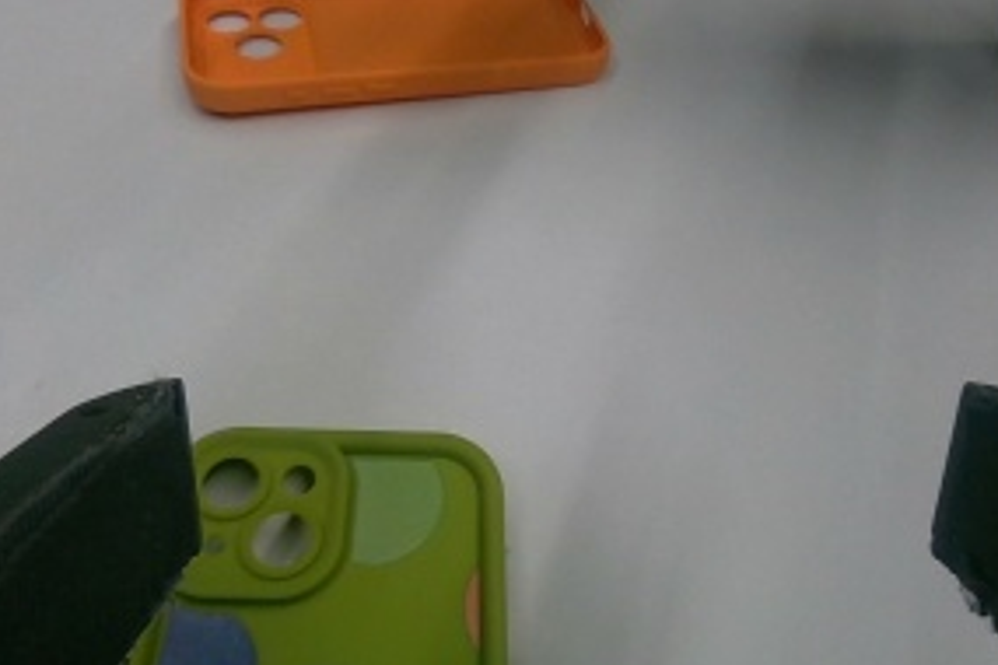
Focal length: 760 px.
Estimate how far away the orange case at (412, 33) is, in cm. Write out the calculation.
Physical size ≈ 15.6 cm
Edge pixels: (182, 43), (599, 26)
Apparent size = sqrt((599 - 182)^2 + (43 - 26)^2) = 417 px
Distance = focal length * physical size / apparent size = 760 * 15.6 / 417 = 28.4 cm
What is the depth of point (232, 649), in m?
0.150
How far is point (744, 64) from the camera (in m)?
0.302
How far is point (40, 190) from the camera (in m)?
0.233
